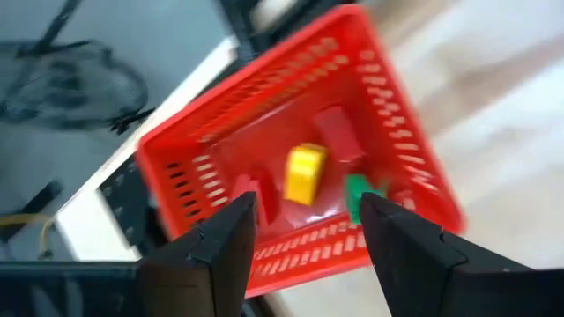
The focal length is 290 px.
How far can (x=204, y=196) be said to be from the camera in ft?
0.676

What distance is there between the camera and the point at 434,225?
0.250ft

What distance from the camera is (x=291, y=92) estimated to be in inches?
7.25

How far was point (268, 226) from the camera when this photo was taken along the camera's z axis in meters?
0.203

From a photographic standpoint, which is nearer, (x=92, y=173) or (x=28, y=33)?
(x=92, y=173)

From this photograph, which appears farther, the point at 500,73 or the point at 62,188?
the point at 62,188

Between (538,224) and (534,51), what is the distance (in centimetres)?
9.4

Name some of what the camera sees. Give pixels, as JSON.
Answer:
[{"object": "red bin", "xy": [387, 123]}]

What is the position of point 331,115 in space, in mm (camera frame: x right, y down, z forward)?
(30, -29, 180)

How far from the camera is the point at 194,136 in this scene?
19.5cm

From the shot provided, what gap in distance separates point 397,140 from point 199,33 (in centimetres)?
126.0

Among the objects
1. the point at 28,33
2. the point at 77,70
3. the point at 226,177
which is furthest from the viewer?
the point at 28,33

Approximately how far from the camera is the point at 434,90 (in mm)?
167

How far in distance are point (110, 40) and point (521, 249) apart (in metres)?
1.727

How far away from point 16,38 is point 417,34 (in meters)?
2.350

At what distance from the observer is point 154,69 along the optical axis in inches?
52.12

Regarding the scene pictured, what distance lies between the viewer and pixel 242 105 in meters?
0.178

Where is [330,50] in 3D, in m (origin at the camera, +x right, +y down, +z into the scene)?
(0.025, -0.058, 0.150)
